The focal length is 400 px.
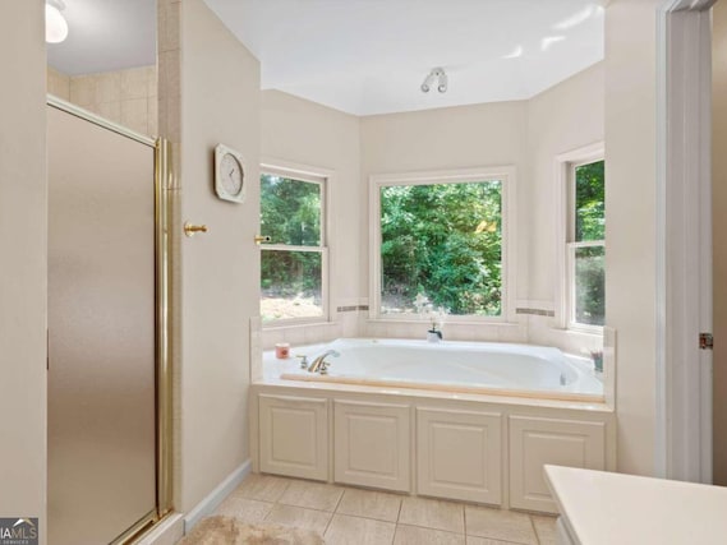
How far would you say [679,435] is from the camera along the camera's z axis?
52.8 inches

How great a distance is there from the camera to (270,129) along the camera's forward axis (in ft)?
10.2

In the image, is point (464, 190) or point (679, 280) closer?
point (679, 280)

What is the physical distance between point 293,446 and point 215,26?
2.17 meters

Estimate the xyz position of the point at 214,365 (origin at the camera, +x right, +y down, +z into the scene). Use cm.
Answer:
(-73, 46, 193)

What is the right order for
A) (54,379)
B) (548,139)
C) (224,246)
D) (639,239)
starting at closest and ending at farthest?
(54,379), (639,239), (224,246), (548,139)

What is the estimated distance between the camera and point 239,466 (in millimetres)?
2126

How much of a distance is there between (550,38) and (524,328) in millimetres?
2056

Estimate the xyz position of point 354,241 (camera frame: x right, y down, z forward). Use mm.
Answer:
(-80, -277, 3584)

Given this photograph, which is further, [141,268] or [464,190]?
[464,190]

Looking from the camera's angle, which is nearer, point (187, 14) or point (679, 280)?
point (679, 280)

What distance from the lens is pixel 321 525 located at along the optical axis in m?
1.78

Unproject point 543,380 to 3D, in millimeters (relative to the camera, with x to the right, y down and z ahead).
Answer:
(1217, 734, 2662)

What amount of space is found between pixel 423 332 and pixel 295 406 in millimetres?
1599

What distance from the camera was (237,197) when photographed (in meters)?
2.05

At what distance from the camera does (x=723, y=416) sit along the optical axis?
4.74ft

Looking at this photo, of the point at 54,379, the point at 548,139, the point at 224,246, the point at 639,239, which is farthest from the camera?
the point at 548,139

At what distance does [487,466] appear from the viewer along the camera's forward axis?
188 cm

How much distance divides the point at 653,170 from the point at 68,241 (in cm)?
203

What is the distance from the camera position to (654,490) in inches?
26.2

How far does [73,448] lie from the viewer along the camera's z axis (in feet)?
4.27

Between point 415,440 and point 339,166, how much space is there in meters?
2.38

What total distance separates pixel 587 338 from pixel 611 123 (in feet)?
5.04
